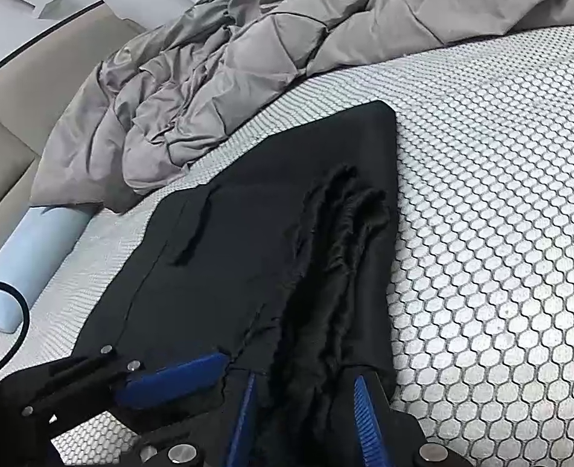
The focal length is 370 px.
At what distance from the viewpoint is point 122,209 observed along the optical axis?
0.660m

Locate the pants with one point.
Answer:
(225,251)

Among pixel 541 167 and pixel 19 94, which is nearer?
pixel 541 167

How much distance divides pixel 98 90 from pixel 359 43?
2.289 ft

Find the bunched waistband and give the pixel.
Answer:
(328, 262)

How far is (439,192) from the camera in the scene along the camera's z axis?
0.223 metres

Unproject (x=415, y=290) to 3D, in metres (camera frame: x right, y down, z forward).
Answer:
(0.067, 0.029, 0.183)

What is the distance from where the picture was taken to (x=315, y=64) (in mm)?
539

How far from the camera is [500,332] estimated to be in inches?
5.60

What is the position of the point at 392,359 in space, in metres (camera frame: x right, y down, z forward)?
(0.049, 0.058, 0.160)

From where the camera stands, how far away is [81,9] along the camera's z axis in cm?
143.1

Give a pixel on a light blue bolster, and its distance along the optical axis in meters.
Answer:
(39,262), 0.720 meters

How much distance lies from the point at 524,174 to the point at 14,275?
0.929 metres

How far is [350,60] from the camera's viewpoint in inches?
19.39

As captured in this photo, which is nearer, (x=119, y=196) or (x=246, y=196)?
(x=246, y=196)

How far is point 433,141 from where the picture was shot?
0.265m

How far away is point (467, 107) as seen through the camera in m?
0.274

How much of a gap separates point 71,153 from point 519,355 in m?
0.954

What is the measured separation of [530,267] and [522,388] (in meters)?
0.063

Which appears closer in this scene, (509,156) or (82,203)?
(509,156)
